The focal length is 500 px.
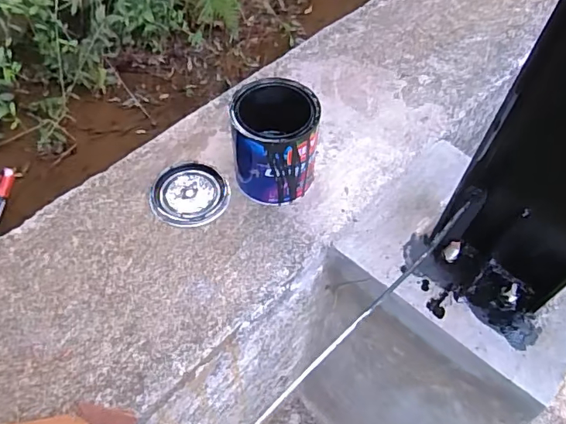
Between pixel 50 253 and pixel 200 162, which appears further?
pixel 200 162

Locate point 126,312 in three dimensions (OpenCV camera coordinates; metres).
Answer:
(-0.180, 0.115, 0.577)

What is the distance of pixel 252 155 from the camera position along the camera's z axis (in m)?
0.598

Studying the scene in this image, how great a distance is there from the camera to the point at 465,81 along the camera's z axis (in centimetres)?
82.7

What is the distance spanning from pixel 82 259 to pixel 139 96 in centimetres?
128.4

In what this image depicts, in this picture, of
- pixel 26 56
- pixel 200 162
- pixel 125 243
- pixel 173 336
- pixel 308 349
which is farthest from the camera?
pixel 26 56

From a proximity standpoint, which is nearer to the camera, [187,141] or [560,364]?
[560,364]

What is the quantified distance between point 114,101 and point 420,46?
1.195 m

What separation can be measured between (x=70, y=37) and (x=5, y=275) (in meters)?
1.134

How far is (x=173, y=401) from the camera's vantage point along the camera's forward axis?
548 mm

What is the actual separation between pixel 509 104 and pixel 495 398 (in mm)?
356

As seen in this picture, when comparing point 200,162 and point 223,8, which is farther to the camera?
point 223,8

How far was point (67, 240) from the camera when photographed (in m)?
0.625

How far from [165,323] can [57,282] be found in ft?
0.459

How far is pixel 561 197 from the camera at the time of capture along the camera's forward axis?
1.965 ft

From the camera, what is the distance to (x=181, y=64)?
1844 mm

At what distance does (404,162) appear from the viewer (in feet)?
2.359

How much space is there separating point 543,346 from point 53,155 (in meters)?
1.494

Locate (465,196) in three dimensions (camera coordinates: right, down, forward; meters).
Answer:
(0.204, -0.018, 0.550)

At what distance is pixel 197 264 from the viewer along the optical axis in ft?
2.018

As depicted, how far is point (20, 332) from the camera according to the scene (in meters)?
0.559

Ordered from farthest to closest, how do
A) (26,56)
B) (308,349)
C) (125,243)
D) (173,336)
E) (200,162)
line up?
1. (26,56)
2. (308,349)
3. (200,162)
4. (125,243)
5. (173,336)

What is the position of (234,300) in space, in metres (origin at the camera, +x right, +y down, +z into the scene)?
(-0.057, 0.105, 0.587)
